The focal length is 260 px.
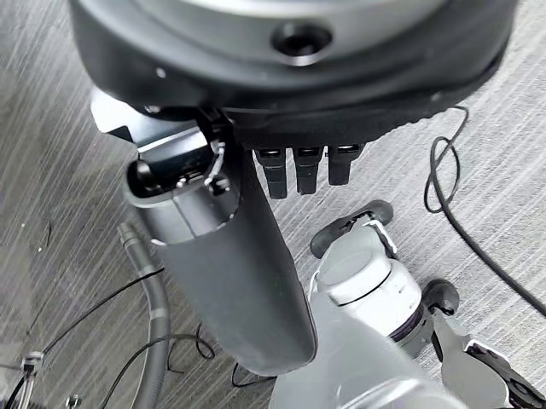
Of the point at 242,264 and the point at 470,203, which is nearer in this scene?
the point at 242,264

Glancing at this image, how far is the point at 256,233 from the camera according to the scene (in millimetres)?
80

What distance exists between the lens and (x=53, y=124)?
2.588 feet

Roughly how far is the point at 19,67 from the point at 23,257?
2.057 ft

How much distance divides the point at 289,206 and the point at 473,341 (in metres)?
0.409

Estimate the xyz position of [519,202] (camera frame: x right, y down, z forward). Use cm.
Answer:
(49.7, -2.2, 52.3)

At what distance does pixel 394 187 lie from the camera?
56.9 centimetres

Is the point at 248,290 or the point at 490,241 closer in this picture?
the point at 248,290

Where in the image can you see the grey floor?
(51,128)

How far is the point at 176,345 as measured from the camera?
0.735 metres

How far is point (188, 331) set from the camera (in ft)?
2.348

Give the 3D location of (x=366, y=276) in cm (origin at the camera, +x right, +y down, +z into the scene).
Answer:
(9.1, 6.3, 25.6)

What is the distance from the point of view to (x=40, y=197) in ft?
2.741

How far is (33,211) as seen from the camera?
853mm

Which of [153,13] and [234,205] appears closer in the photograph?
[153,13]

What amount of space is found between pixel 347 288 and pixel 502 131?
20.55 inches

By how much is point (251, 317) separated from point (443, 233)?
599 mm

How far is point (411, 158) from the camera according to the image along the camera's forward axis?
1.828 ft
